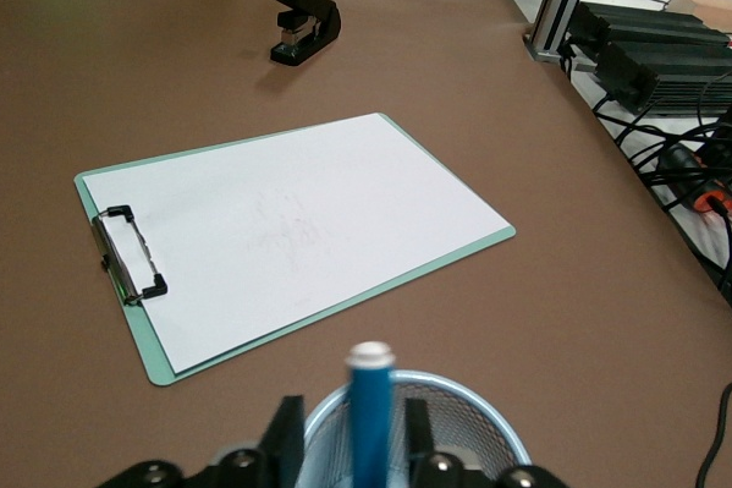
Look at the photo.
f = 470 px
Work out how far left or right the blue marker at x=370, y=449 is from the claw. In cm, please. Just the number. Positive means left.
-0.5
